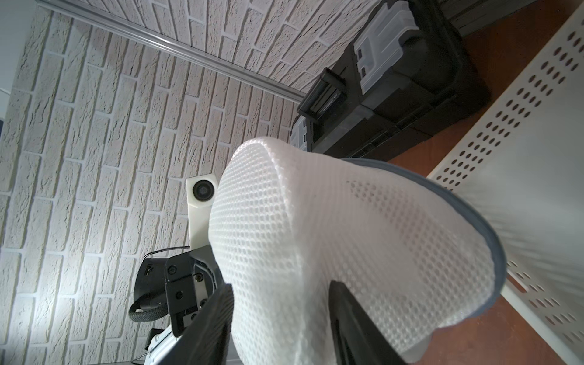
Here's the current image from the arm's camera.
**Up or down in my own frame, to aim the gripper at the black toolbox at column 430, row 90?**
up

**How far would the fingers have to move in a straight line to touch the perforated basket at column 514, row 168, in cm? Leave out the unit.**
40

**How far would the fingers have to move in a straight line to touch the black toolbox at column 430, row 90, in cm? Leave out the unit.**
36

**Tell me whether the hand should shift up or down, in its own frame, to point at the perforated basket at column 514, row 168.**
down

